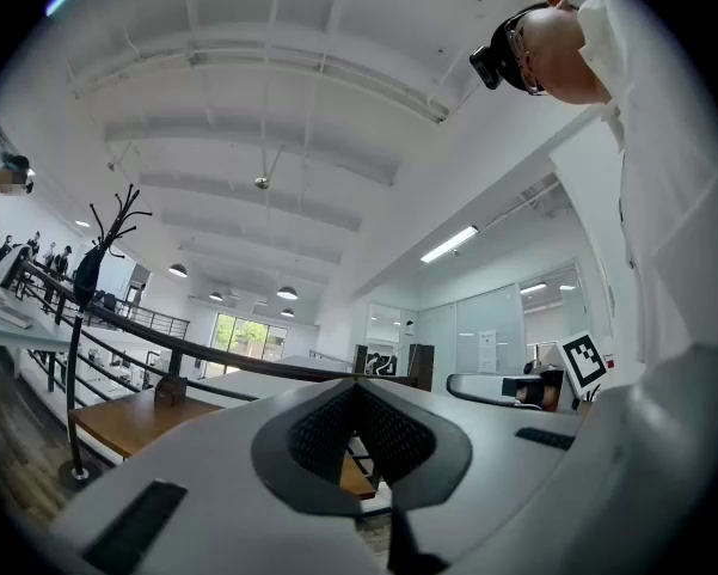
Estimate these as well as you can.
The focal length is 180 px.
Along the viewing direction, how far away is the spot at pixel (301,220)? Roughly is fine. It's about 400 centimetres away.
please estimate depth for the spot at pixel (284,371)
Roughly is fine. Roughly 100 centimetres from the viewpoint.
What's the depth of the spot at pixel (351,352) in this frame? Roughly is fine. Close to 385 centimetres.
